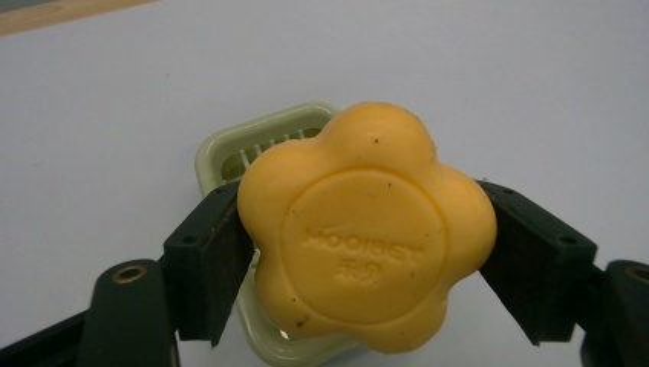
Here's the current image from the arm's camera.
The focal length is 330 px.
**What's the length of the vector from the spot at (469, 250) to the yellow flower-shaped soap at (366, 230) in centimeters? Reply in plain English.**
Taking depth into account, the spot at (469, 250) and the yellow flower-shaped soap at (366, 230) are 2.3 cm apart.

**What's the length of the vector from the spot at (109, 331) to the pale green slatted soap dish at (253, 144) in centimeters? Reply in plain English.**
Taking depth into account, the spot at (109, 331) and the pale green slatted soap dish at (253, 144) are 13.9 cm apart.

**What's the length of the vector from the spot at (8, 230) to the spot at (452, 240) in centimeters? Reply in plain English.**
Taking depth into account, the spot at (8, 230) and the spot at (452, 240) are 23.2 cm apart.

**What's the length of the vector from the spot at (256, 228) to the spot at (622, 54) in centimeters? Reply in plain English.**
Taking depth into account, the spot at (256, 228) and the spot at (622, 54) are 32.6 cm apart.

**Where along the depth axis is the yellow flower-shaped soap at (366, 230), counting from the camera in centimeters? Reply in plain English.**
The distance between the lens and the yellow flower-shaped soap at (366, 230) is 7.0 cm.

